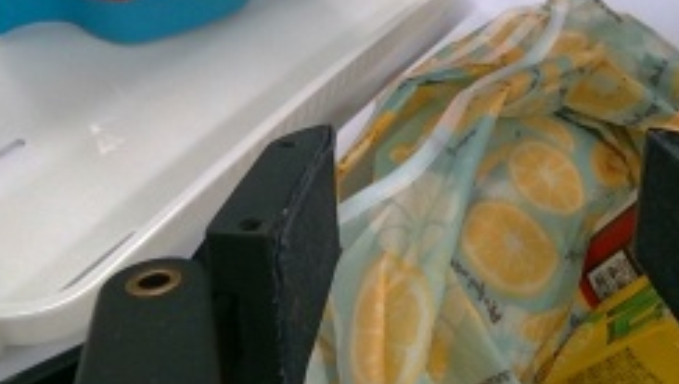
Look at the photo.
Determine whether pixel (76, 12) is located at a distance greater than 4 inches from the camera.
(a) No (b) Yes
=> b
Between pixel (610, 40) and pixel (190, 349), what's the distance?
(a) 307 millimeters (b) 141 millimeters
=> a
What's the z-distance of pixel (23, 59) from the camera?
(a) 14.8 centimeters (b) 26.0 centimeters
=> b
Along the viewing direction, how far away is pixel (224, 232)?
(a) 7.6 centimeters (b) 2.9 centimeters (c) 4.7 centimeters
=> a
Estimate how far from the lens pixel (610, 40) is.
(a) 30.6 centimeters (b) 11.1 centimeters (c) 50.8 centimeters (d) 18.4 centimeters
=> a
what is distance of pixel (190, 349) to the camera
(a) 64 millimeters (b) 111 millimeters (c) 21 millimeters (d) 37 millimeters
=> a
